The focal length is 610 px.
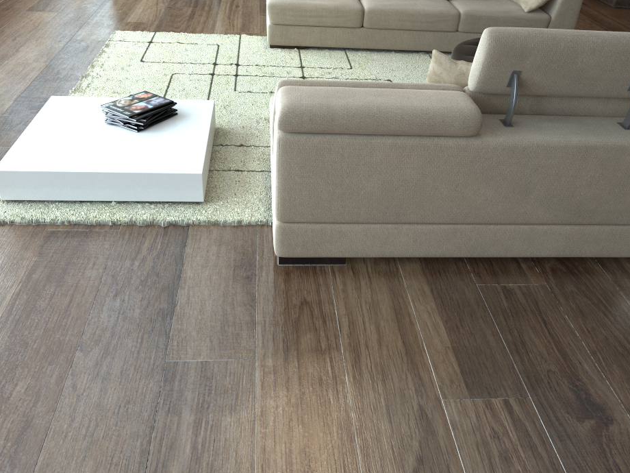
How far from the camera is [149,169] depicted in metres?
2.77

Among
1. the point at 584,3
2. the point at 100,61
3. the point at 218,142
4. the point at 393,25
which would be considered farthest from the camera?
the point at 584,3

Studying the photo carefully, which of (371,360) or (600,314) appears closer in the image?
(371,360)

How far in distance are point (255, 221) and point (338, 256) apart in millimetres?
480

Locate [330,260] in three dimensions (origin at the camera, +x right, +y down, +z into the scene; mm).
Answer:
(65, 99, 2536)

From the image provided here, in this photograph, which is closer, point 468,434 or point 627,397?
point 468,434

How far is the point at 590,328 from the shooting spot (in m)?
2.29

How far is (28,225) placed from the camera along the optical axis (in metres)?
2.68

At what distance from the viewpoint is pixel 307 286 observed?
2416 mm

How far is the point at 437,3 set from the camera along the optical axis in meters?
5.03

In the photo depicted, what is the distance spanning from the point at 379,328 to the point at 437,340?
21 centimetres

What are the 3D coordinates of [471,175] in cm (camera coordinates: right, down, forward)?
(60, -24, 233)

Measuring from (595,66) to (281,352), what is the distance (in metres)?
1.60

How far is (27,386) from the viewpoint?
192 centimetres

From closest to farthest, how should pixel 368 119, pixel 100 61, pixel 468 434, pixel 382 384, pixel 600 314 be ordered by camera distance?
pixel 468 434
pixel 382 384
pixel 368 119
pixel 600 314
pixel 100 61

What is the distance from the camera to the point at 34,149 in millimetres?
2877

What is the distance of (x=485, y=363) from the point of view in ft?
6.91

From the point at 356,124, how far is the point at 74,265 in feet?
4.13

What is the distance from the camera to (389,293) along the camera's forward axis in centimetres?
241

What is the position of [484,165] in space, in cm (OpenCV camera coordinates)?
(65, -27, 231)

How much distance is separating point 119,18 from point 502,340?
15.6ft

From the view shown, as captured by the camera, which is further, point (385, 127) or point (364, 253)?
point (364, 253)

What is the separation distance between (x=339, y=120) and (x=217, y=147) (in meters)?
1.35
